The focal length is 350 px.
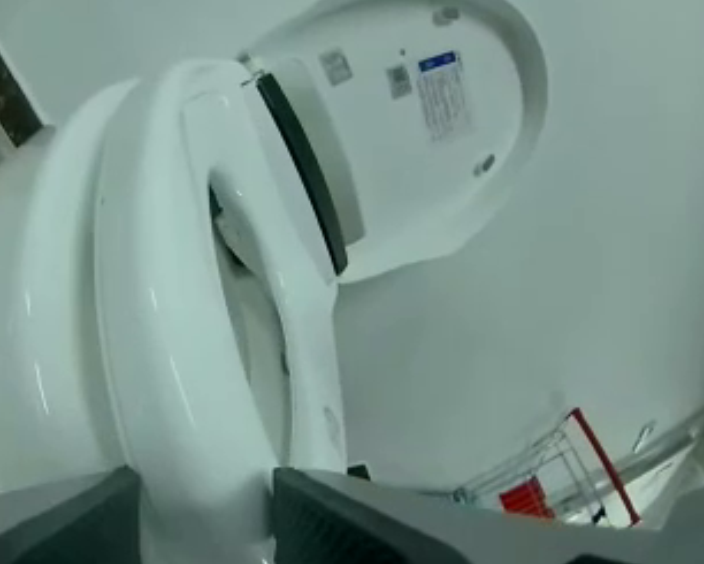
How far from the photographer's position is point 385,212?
0.62m

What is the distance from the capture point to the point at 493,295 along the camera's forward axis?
93.1 centimetres

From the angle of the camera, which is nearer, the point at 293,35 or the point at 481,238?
the point at 293,35

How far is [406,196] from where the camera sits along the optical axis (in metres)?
0.63

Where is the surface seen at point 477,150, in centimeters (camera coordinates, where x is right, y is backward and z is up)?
(23.8, -65.9, 23.4)

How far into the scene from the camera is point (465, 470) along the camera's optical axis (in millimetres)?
1319

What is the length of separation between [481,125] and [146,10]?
2.063 ft

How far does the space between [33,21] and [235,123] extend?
551 millimetres

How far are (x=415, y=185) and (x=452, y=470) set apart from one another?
1.14 metres

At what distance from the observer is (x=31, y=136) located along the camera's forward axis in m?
0.47

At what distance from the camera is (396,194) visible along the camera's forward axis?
0.62 m

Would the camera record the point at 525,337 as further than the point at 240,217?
Yes

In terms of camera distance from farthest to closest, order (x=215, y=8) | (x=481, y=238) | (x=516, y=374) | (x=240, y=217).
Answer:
(x=516, y=374)
(x=481, y=238)
(x=215, y=8)
(x=240, y=217)

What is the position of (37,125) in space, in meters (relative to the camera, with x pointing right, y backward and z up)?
(-0.583, -0.466, 0.337)

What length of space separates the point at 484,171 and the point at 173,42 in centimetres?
60.5

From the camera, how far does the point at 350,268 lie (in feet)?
1.97

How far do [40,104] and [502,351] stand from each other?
1285 mm

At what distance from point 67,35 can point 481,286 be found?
1.05m

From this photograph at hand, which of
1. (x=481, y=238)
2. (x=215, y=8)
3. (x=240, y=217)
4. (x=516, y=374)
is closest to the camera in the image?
(x=240, y=217)

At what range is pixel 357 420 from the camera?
1.06m

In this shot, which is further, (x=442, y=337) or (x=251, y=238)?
(x=442, y=337)

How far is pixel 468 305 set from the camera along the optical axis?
92.7 centimetres

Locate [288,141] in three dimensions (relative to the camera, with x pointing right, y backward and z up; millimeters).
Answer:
(-69, -416, 174)
